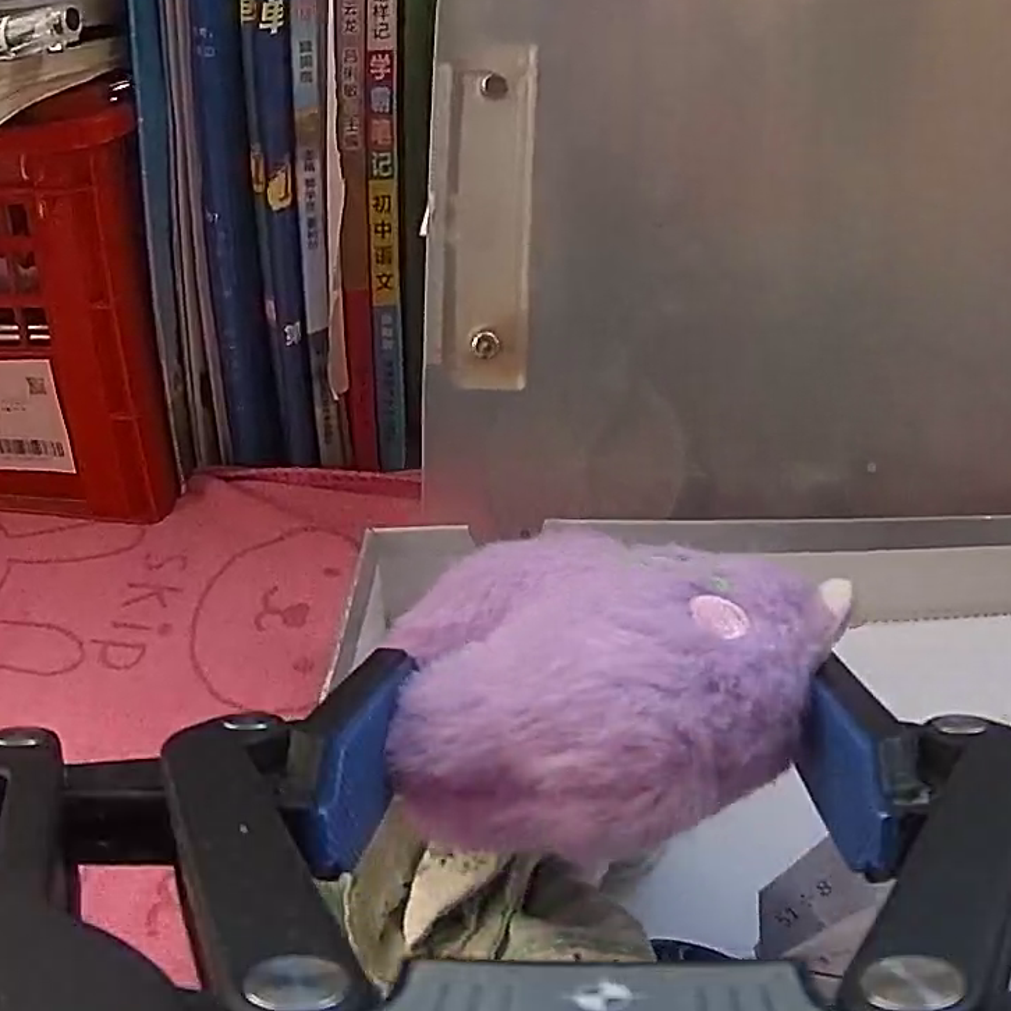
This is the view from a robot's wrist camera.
Operator: Where would you grab the red crate at (0, 262), its right or left side, to pull it out toward the nearest side edge of the image?
A. right B. left
Robot: B. left
Operator: Going by the picture, should the red crate at (0, 262) be shifted left or right to make it more off-centre?
A. left B. right
Robot: A. left
